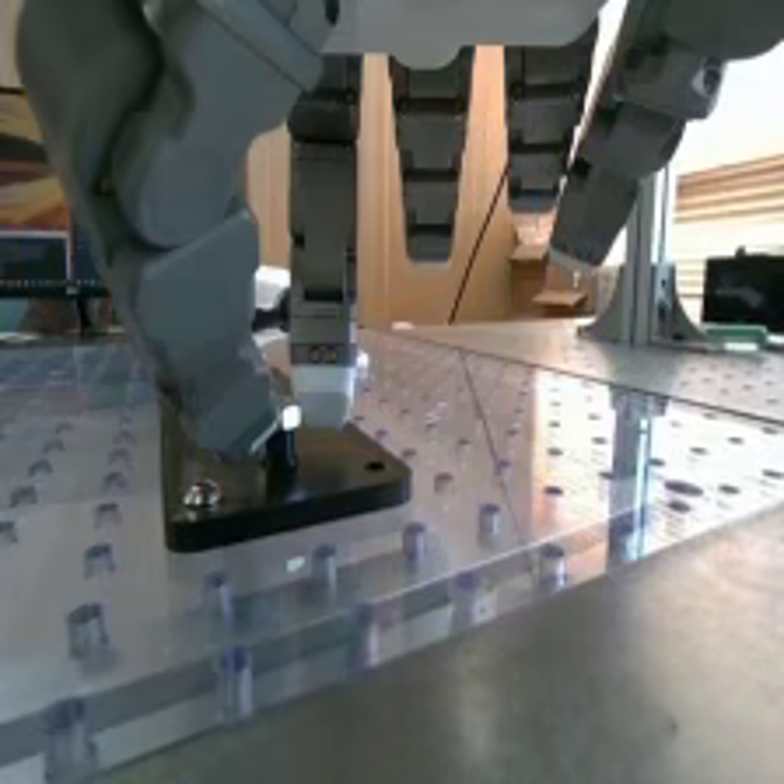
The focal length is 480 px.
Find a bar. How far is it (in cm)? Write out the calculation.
Pixel: (344, 495)
Edge pixels: (162, 477), (407, 477)
Size in the image = 407 - 162 = 245 px
Actual size ~ 7.0 cm
Depth = focal length * actual size / size in the image = 480 * 7.0 / 245 = 13.7 cm
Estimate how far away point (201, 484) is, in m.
0.127
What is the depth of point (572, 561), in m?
0.113
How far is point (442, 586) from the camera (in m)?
0.106
